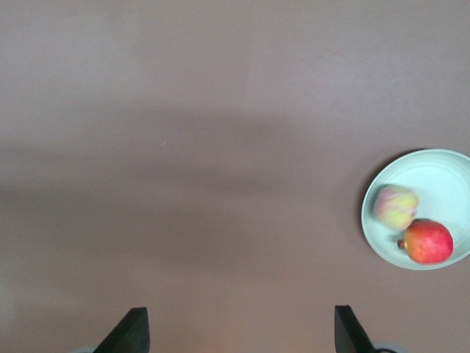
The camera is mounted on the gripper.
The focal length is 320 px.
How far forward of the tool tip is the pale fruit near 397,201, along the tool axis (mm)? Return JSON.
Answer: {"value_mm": 365}
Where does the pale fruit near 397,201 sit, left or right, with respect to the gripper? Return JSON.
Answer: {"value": "right"}
